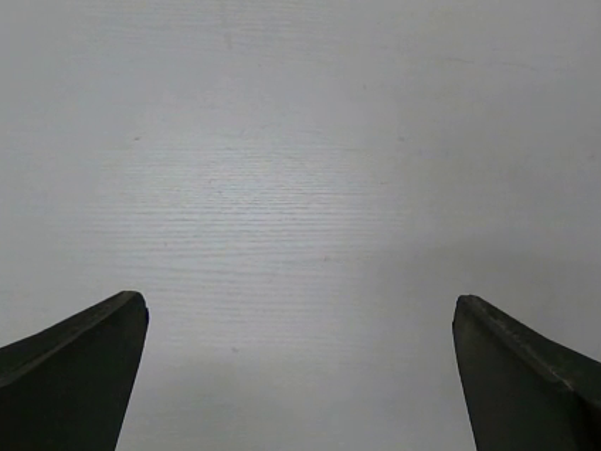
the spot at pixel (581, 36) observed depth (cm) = 51.9
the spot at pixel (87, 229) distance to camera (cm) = 40.9
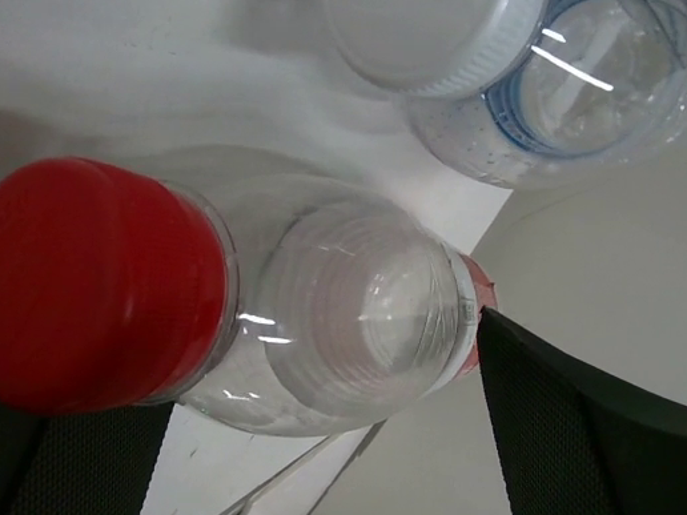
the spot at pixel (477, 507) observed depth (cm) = 49.8
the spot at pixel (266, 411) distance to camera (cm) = 11.3
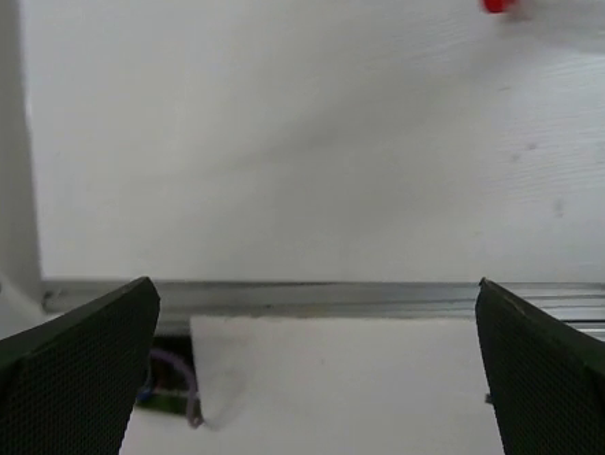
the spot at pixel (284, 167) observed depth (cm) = 55.9
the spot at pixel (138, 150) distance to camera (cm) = 70.6
